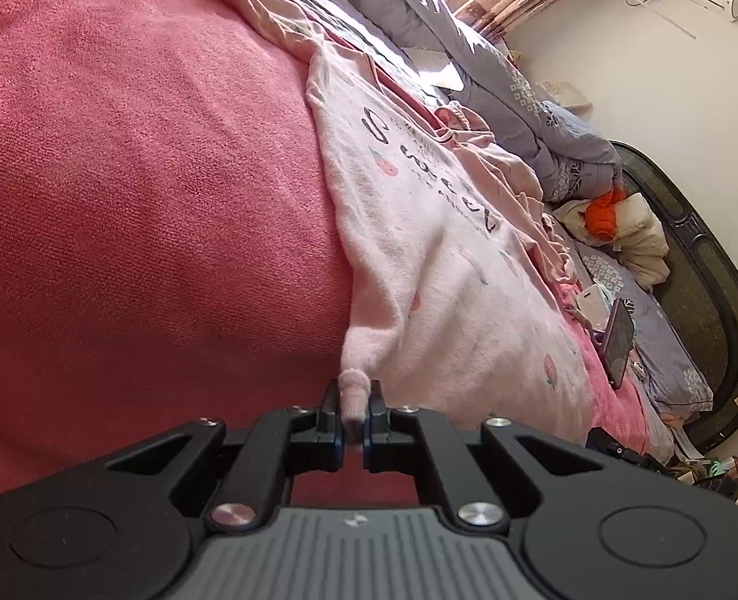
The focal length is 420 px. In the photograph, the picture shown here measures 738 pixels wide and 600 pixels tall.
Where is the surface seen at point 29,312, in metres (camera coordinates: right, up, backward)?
(-0.102, -0.005, -0.097)

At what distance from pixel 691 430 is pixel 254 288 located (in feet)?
4.962

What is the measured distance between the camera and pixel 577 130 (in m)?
1.298

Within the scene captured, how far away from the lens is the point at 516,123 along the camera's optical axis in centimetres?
117.8

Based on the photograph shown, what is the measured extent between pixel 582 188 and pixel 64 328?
1.606 m

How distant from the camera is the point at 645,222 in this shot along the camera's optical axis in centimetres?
132.9

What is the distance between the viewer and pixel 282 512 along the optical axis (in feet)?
0.199

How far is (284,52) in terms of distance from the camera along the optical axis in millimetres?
301

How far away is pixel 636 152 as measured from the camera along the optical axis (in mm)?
1593

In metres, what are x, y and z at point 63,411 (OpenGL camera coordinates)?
(-0.101, -0.038, -0.109)

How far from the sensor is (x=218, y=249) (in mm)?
142

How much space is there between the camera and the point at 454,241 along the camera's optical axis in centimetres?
30.6

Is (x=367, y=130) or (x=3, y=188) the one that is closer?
(x=3, y=188)

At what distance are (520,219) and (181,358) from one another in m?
0.546

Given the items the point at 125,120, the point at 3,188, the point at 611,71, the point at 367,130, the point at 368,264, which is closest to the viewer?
the point at 3,188

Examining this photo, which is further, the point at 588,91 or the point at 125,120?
the point at 588,91

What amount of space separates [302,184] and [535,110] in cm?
128.8

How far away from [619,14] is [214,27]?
2868 mm

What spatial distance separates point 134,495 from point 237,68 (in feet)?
0.778

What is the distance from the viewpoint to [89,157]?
0.112m

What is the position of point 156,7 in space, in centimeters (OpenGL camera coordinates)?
(-12.6, 17.4, -18.2)

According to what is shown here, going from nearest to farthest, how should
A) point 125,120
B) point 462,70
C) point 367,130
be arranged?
1. point 125,120
2. point 367,130
3. point 462,70
